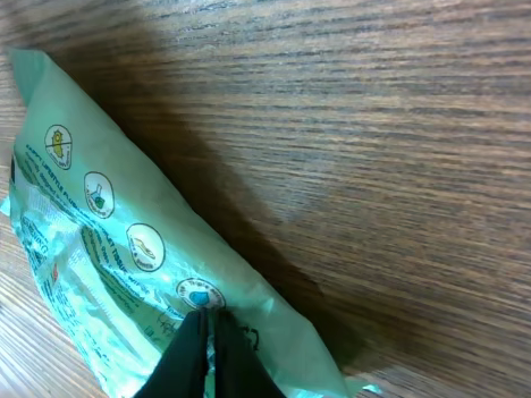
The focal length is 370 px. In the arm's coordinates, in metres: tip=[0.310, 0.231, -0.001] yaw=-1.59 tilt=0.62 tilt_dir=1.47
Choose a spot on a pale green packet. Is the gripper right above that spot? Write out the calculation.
Pale green packet: at (133, 262)
Spot straight below the gripper: (242, 297)
Error right in the picture ≈ -0.021 m
Error up in the picture ≈ 0.015 m
Picture right, in the arm's axes = (cos(yaw), sin(yaw)) = (cos(-1.59), sin(-1.59)) = (-0.019, -1.000)
Picture up, in the arm's axes = (-sin(yaw), cos(yaw)) = (1.000, -0.019)
Move = error right * picture right + error up * picture up = -0.021 * (-0.019, -1.000) + 0.015 * (1.000, -0.019) = (0.015, 0.021) m
New position = tip + move = (0.310, 0.231) + (0.015, 0.021) = (0.325, 0.252) m
Distance to move = sqrt(0.015^2 + 0.021^2) = 0.026 m
Lined up (within 0.02 m)? 0.026 >= 0.02, so no
